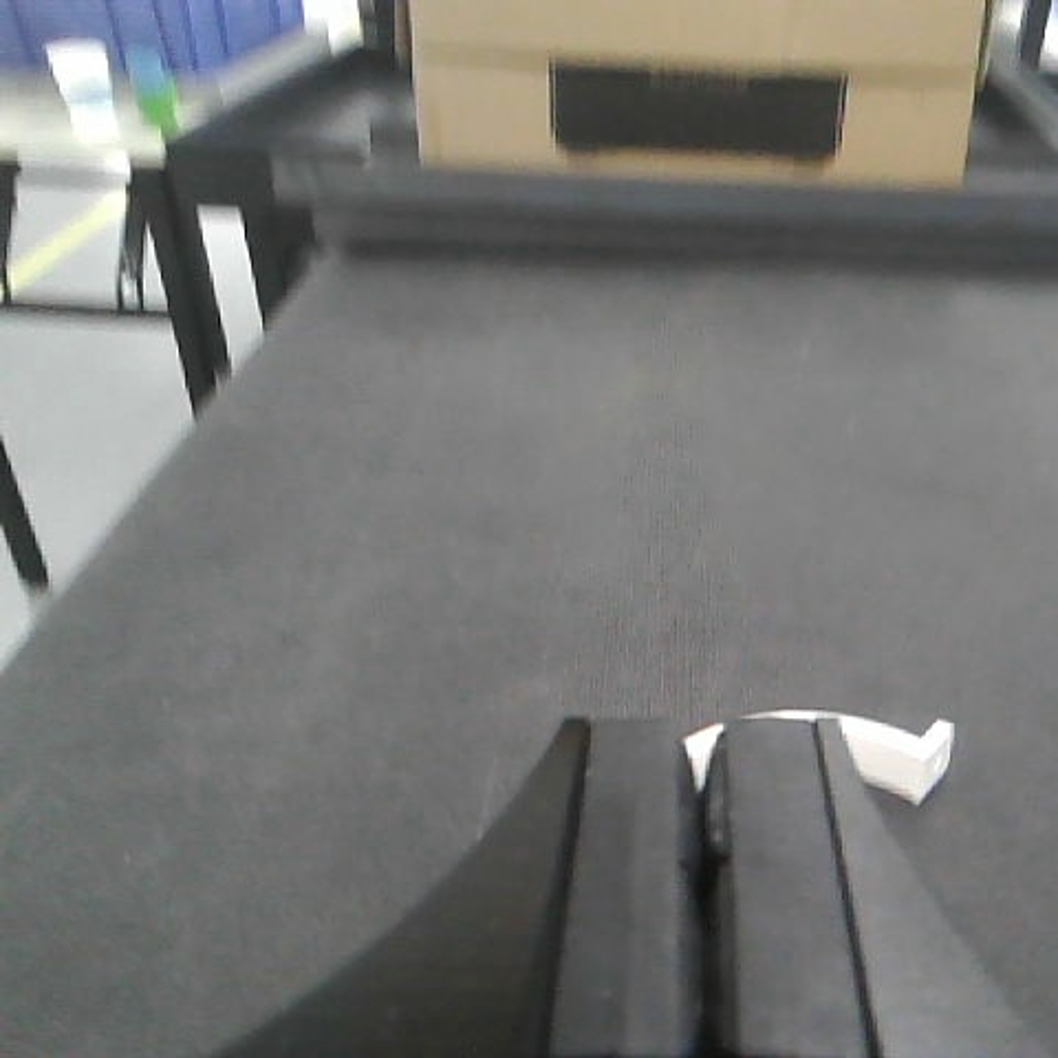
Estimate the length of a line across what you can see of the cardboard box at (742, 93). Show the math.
Real span ≈ 45.8 cm
Opposite edges: (417, 93), (970, 93)
Span in the image = 970 − 417 = 553 px
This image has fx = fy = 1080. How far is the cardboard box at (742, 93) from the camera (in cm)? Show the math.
Distance = focal length × real span ÷ span in the image = 1080 × 45.8 ÷ 553 = 89.4 cm
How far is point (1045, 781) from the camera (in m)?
0.470
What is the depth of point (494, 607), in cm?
55.3
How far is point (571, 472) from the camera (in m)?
0.660
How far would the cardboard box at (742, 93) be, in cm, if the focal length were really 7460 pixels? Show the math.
Distance = focal length × real span ÷ span in the image = 7460 × 45.8 ÷ 553 = 617.8 cm
